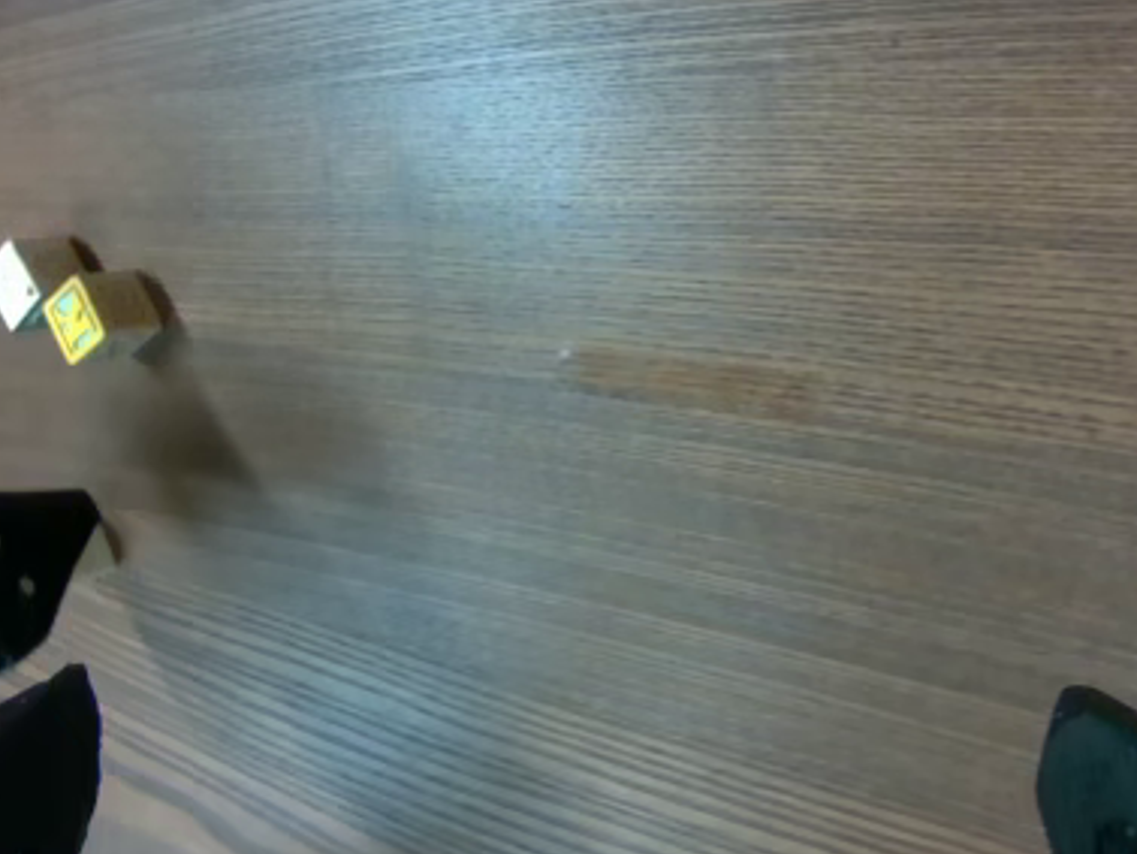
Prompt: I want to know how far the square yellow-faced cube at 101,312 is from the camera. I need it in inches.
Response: 15.7 inches.

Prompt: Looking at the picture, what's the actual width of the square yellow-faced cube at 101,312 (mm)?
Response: 41 millimetres.

